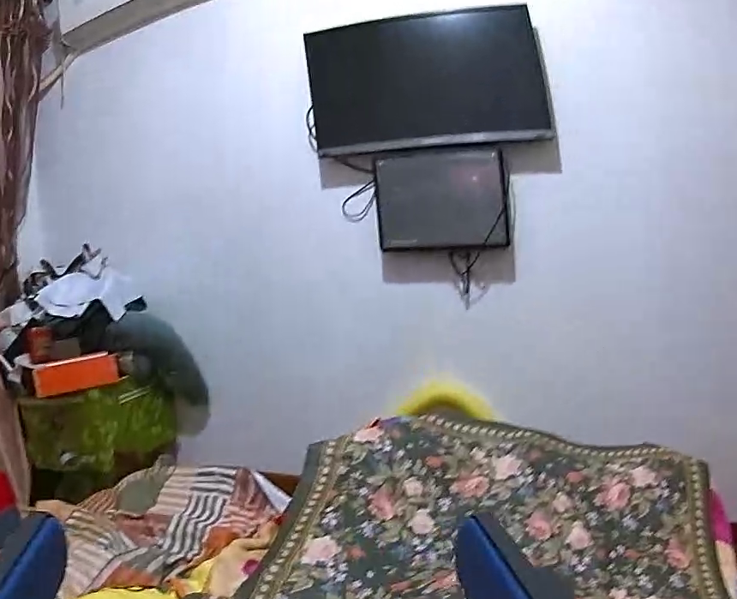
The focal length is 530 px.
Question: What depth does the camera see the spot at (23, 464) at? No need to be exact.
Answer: The camera is 154 cm from the spot at (23, 464).

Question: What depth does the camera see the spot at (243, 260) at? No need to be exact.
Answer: The camera is 178 cm from the spot at (243, 260).

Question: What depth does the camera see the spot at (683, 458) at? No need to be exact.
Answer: The camera is 82 cm from the spot at (683, 458).

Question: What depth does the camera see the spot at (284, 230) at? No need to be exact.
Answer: The camera is 174 cm from the spot at (284, 230).

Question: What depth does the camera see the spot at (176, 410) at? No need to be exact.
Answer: The camera is 190 cm from the spot at (176, 410).

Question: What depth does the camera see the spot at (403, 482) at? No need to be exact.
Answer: The camera is 83 cm from the spot at (403, 482).

